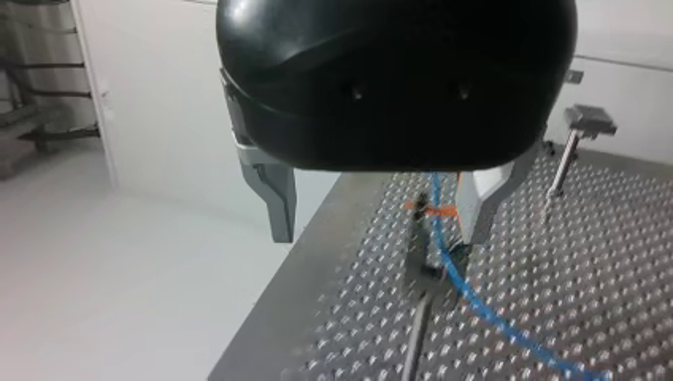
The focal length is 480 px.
Range to point (116, 175)? Answer: 1.74 meters
Which is closer to where the photo was taken from, point (180, 61) or point (596, 308)? Answer: point (596, 308)
Give me the range from the camera to point (524, 315). Answer: 0.41 meters
From the camera's point of view, is point (64, 232) more than 0.83 meters away? Answer: yes
Work out how far point (364, 321) is from point (596, 308). Answer: 0.21 meters
Give me the depth of point (65, 92). Answer: 1.86 meters
